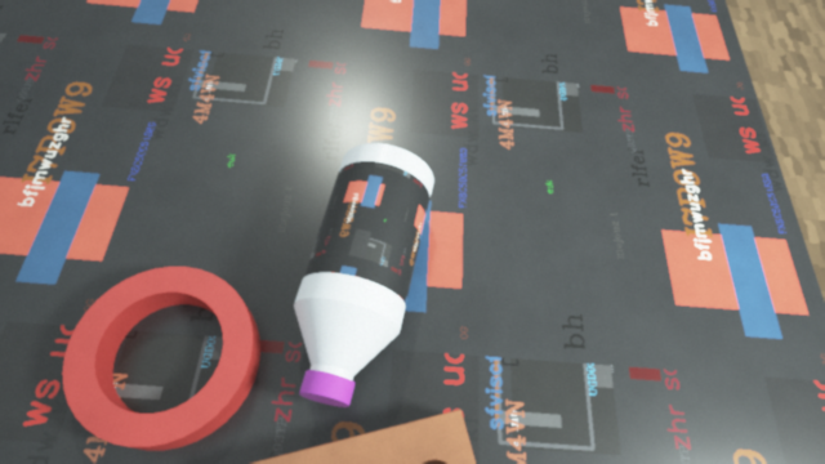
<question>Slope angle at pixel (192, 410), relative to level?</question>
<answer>0 degrees.</answer>
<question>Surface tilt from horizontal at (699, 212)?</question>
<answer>0 degrees.</answer>
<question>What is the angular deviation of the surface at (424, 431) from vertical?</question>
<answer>90 degrees.</answer>
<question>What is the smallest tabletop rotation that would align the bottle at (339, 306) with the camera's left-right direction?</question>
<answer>78 degrees.</answer>
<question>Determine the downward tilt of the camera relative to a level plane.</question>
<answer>62 degrees.</answer>
